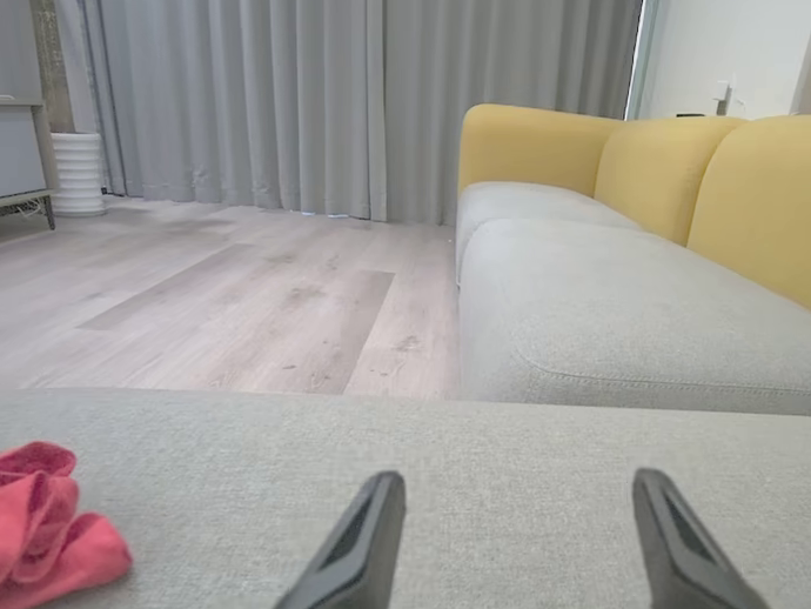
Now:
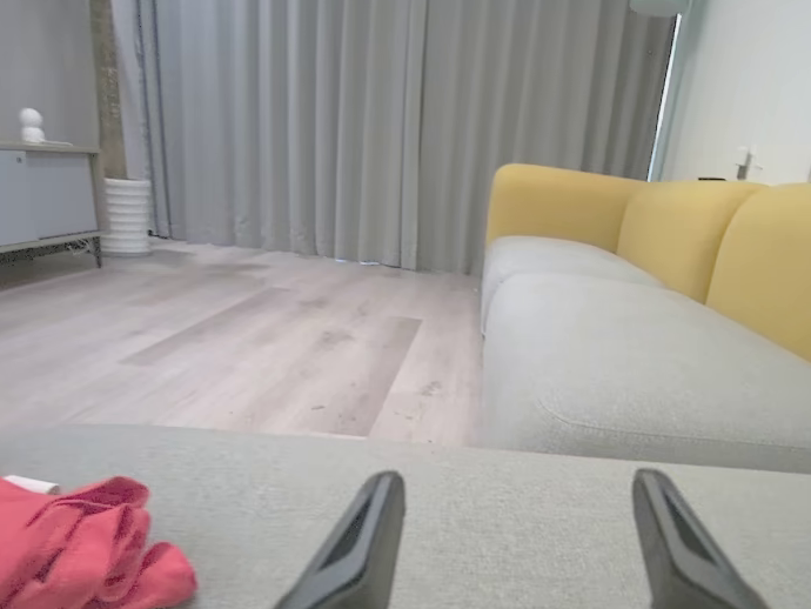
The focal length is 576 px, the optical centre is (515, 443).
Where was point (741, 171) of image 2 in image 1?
[720, 105]
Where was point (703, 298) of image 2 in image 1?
[683, 239]
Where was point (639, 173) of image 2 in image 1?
[616, 111]
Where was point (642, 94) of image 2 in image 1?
[616, 27]
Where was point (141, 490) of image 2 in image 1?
[66, 456]
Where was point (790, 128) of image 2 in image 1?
[771, 59]
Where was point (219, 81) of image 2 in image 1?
[166, 23]
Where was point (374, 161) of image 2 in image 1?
[337, 106]
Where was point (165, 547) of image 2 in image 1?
[92, 518]
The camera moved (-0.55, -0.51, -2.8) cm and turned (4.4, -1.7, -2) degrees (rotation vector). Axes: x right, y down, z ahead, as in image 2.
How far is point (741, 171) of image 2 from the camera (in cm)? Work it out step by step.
In image 1: (720, 105)
Lens distortion: small
Without the rotation = (720, 105) rotated by (-4.4, 1.7, 2) degrees = (741, 166)
Parallax in y = 166 − 171 = -5 px, too small to triangulate
Depth ≈ 219.0 cm
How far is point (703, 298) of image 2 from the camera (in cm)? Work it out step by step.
In image 1: (683, 239)
Lens distortion: small
Without the rotation = (683, 239) rotated by (-4.4, 1.7, 2) degrees = (704, 292)
Parallax in y = 292 − 298 = -6 px, too small to triangulate
Depth ≈ 168.9 cm
